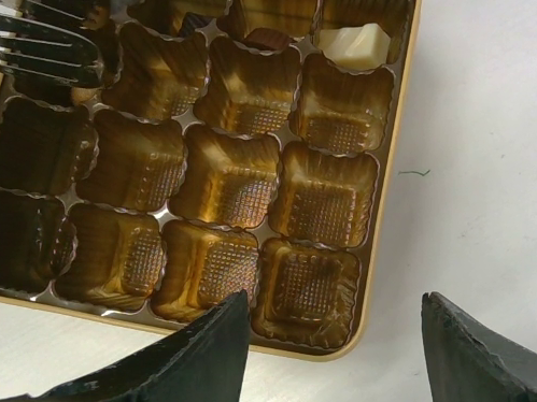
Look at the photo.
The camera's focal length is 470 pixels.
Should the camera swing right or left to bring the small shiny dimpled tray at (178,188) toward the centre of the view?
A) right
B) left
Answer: B) left
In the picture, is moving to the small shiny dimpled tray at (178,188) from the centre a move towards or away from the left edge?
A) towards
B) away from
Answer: A) towards
